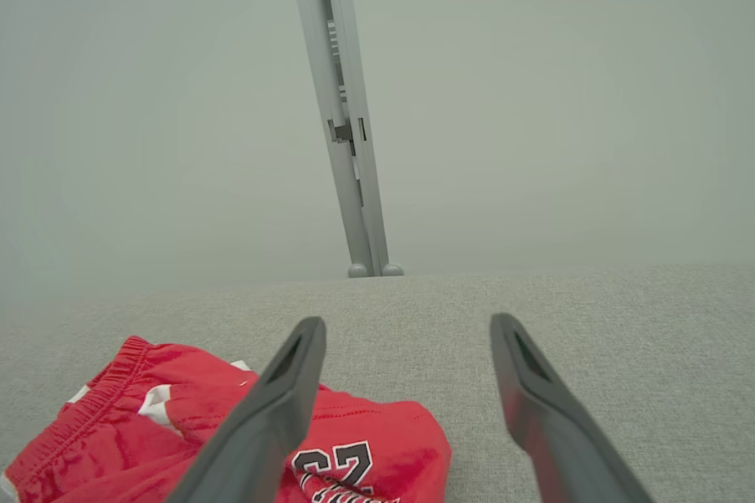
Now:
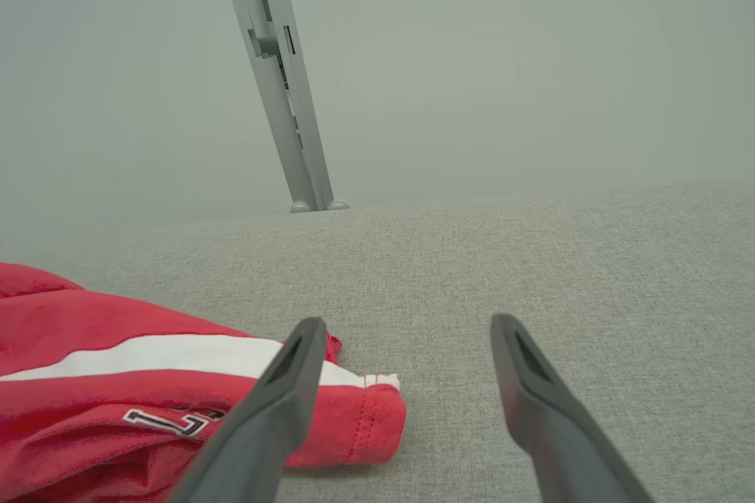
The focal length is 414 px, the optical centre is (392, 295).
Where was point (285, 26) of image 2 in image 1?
[360, 118]
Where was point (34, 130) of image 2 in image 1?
[135, 195]
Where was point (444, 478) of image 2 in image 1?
out of view
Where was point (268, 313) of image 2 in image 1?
[355, 366]
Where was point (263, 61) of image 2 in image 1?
[337, 145]
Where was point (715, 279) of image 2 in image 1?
[752, 354]
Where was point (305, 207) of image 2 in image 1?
[363, 269]
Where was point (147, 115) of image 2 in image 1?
[233, 186]
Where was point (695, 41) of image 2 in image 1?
[730, 131]
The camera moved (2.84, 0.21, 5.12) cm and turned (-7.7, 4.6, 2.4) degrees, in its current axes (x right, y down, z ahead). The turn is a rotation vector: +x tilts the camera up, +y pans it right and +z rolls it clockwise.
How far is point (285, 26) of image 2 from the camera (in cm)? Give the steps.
Match in image 1: (360, 118)
Lens distortion: small
Without the rotation = (360, 118) rotated by (7.7, -4.6, -2.4) degrees = (313, 48)
Parallax in x = 313 - 285 = 28 px
Pixels from centre = 313 - 392 = -79 px
Depth = (focal length × move right - pixels from centre × move ahead) / parallax = (414 × 2.84 - (-79) × 5.12) / 28 = (1175.76 - (-404.48)) / 28 = 1580.24 / 28 = 56.4 cm
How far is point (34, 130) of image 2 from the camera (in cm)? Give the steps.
Match in image 1: (135, 195)
Lens distortion: too large to triangulate
Depth by eye ≈ 66.6 cm
